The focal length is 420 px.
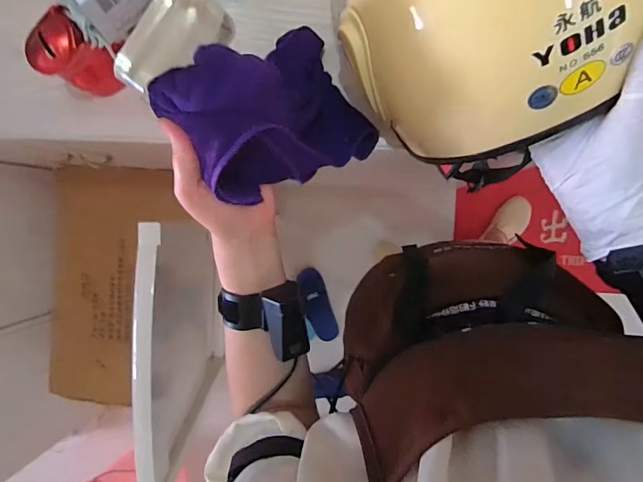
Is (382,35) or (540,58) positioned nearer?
(540,58)

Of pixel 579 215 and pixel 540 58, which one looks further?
pixel 579 215

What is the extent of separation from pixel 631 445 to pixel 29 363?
52.55 inches

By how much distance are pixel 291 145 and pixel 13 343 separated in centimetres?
110.0

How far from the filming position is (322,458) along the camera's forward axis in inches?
10.77

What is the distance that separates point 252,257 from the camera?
14.50 inches

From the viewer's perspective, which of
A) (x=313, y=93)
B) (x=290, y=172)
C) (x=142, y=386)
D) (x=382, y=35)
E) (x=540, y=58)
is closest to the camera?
(x=540, y=58)

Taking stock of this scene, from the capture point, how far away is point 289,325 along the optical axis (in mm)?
375

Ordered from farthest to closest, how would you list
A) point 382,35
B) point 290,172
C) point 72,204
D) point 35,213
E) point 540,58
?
point 35,213
point 72,204
point 290,172
point 382,35
point 540,58

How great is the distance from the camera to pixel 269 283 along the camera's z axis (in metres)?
0.39

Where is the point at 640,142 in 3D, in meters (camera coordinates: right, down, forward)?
(0.229, -0.071, 0.299)

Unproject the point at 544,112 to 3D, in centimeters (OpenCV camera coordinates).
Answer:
(15.6, -9.0, 29.1)

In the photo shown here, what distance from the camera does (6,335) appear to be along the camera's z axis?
1039mm

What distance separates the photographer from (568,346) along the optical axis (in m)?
0.28

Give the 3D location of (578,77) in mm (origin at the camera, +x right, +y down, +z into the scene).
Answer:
(167, -107, 271)

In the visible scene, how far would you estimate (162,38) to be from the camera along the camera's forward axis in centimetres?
43.6

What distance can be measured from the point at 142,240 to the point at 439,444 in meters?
0.42

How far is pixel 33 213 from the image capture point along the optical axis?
44.98 inches

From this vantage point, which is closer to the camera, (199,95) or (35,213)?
(199,95)

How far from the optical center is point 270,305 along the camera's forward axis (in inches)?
14.05

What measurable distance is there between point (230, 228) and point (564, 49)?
265 mm

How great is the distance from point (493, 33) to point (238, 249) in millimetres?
250

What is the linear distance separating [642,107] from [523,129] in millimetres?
76
